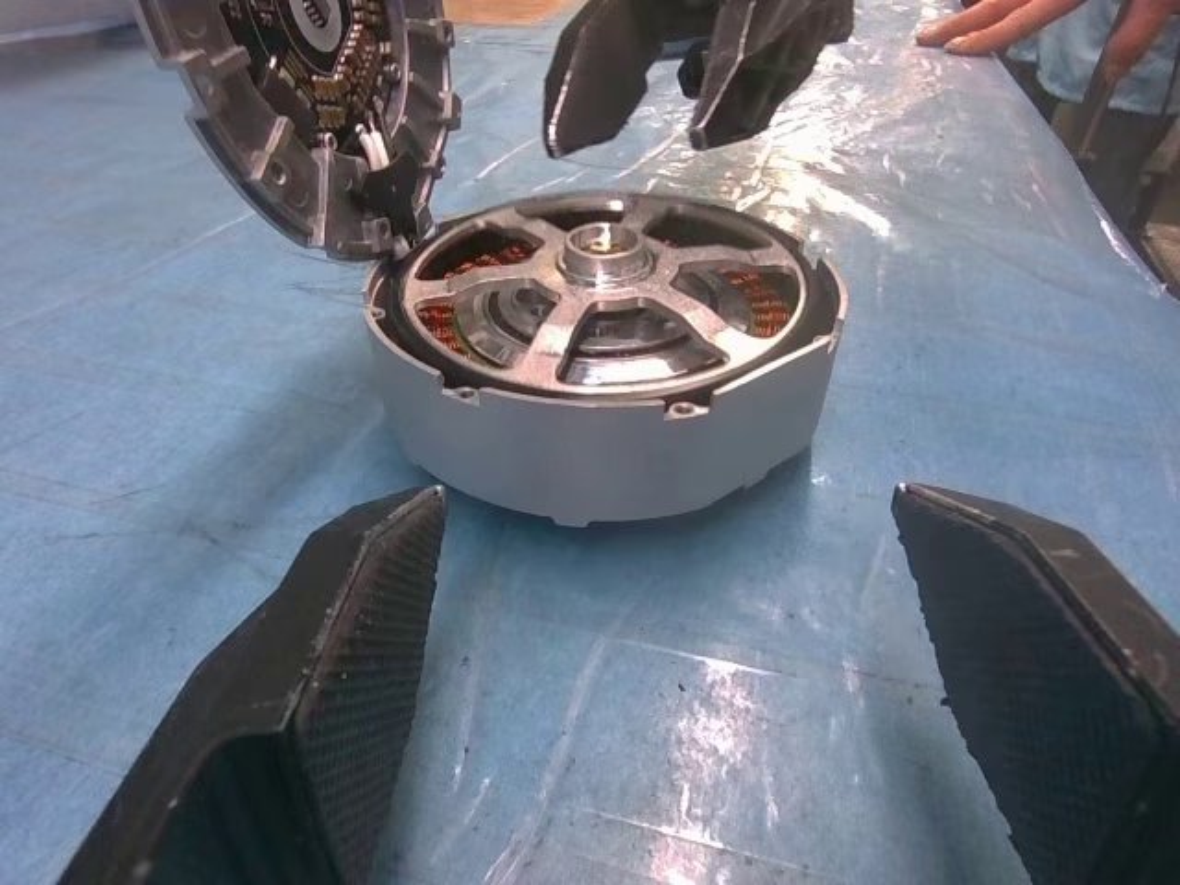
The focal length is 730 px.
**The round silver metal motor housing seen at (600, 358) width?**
8.1 cm

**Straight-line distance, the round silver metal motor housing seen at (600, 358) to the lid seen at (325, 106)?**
7.1 cm

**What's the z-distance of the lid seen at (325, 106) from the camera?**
13.5 cm

